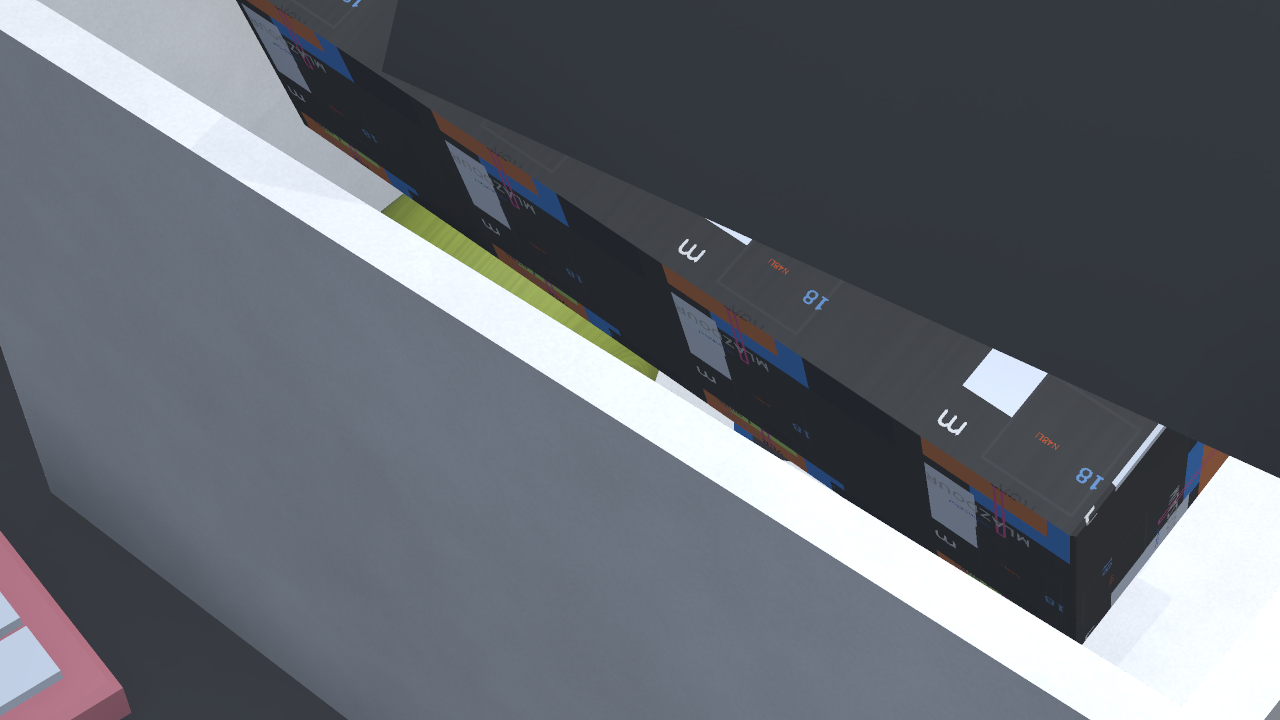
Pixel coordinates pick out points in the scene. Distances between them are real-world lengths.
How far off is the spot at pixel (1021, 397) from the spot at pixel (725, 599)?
About 7.1 centimetres.
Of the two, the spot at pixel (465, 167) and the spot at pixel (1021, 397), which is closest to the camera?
The spot at pixel (1021, 397).
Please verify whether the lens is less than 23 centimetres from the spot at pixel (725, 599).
Nope.
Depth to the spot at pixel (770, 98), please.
About 38.6 centimetres.
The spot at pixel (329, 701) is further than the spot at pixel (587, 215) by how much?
About 8.9 centimetres.
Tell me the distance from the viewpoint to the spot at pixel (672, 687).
About 40.0 centimetres.
